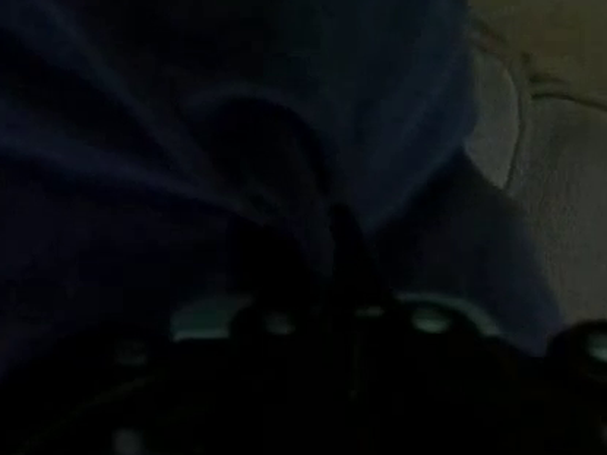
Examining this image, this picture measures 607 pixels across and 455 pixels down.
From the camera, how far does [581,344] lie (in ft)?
0.432

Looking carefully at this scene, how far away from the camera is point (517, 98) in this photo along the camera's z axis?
535 mm

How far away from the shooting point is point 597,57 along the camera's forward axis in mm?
559

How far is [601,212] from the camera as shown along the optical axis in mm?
558

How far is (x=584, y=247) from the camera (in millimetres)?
555
